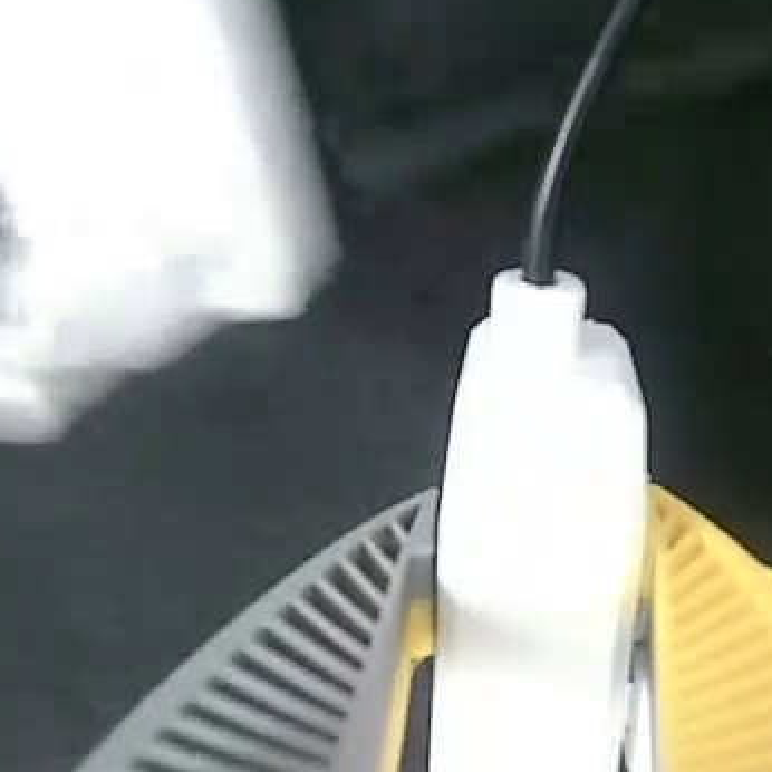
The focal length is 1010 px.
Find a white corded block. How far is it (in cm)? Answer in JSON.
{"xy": [545, 467], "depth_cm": 10.7}
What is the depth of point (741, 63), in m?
0.125
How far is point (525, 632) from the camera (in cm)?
10.9
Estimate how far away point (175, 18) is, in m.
0.110
